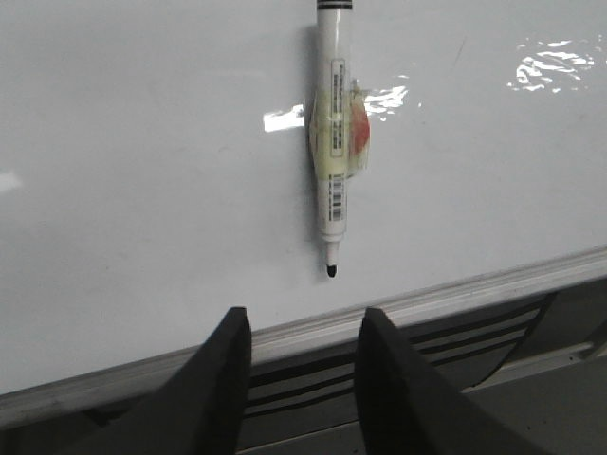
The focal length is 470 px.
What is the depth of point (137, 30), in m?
0.21
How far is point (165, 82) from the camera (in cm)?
21.4
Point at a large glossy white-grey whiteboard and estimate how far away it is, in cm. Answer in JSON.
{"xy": [156, 198], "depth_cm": 23.0}
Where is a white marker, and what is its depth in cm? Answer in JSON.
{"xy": [329, 128], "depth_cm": 20.7}
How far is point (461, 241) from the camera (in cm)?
26.8
